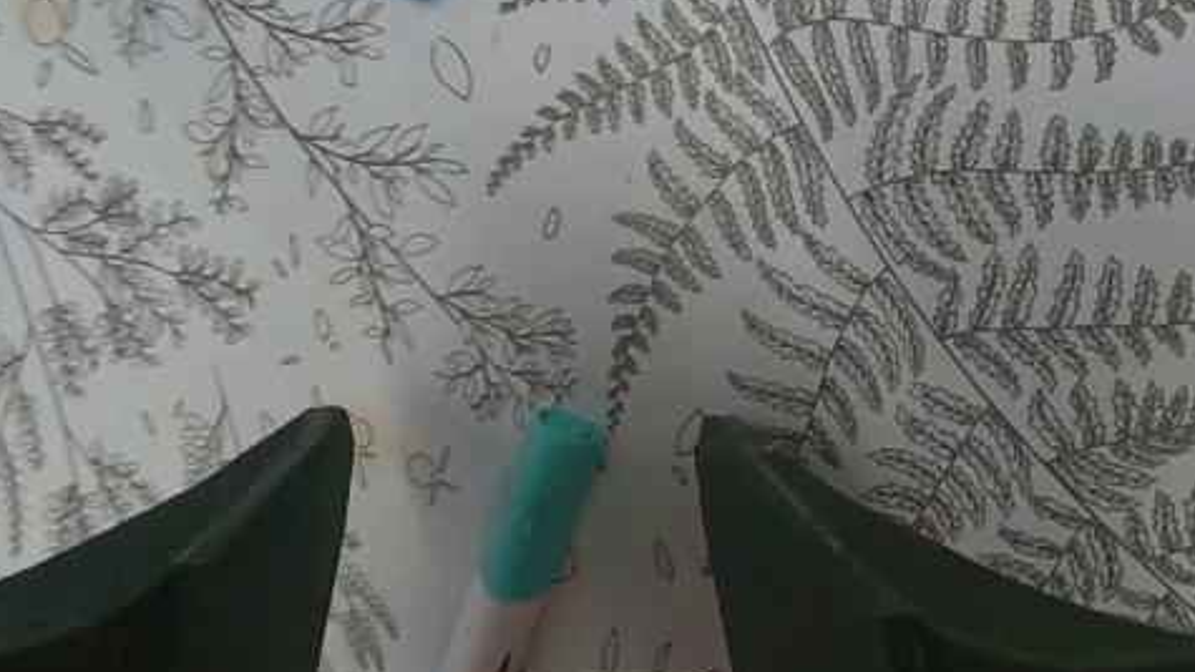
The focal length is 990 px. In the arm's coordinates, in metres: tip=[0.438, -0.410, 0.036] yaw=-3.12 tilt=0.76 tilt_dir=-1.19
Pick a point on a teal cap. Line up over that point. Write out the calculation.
Teal cap: at (559, 456)
Spot straight below the gripper: (544, 413)
Error right in the image ≈ 0.004 m
Error up in the image ≈ -0.006 m
Image right, in the arm's axes = (cos(yaw), sin(yaw)) = (cos(-3.12), sin(-3.12)) = (-1.000, -0.022)
Image up, in the arm's axes = (-sin(yaw), cos(yaw)) = (0.022, -1.000)
Move = error right * image right + error up * image up = 0.004 * (-1.000, -0.022) + (-0.006) * (0.022, -1.000) = (-0.004, 0.006) m
New position = tip + move = (0.438, -0.410) + (-0.004, 0.006) = (0.434, -0.404) m
Length of the move = sqrt((-0.004)^2 + 0.006^2) = 0.007 m
Already lined up (within 0.02 m)? 0.007 < 0.02, so yes
